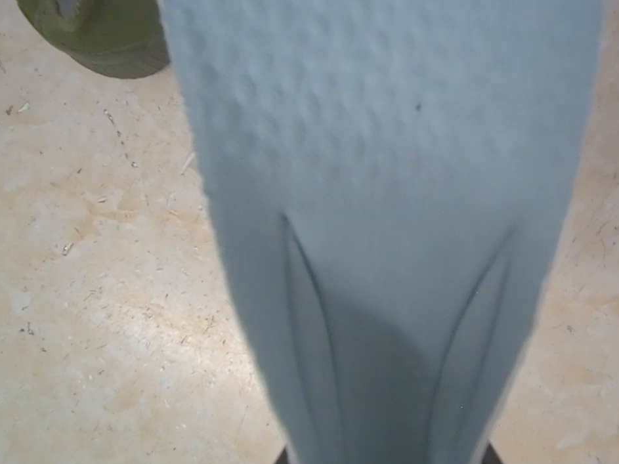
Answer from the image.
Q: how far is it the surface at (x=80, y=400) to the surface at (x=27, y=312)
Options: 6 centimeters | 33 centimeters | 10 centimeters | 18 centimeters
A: 6 centimeters
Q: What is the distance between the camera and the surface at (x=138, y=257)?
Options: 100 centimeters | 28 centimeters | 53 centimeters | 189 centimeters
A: 28 centimeters
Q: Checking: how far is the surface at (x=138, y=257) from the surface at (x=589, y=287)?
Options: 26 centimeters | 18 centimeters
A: 26 centimeters
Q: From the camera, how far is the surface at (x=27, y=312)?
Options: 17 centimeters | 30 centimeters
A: 30 centimeters
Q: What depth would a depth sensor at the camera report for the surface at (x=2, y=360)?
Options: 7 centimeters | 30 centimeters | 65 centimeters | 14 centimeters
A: 30 centimeters
